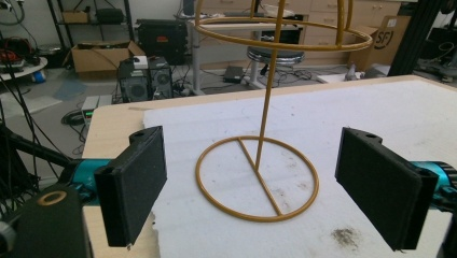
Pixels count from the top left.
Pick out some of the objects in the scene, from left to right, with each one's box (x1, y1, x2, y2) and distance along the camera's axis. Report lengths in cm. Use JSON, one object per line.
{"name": "white foam sheet", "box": [0, 92, 61, 118], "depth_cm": 177.6}
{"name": "cardboard box", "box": [61, 11, 89, 24], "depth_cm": 246.6}
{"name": "cardboard box", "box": [71, 41, 144, 80], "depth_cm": 223.0}
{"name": "white foam sheet", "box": [144, 81, 457, 258], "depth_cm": 47.2}
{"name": "cardboard box", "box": [348, 16, 410, 71], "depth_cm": 267.7}

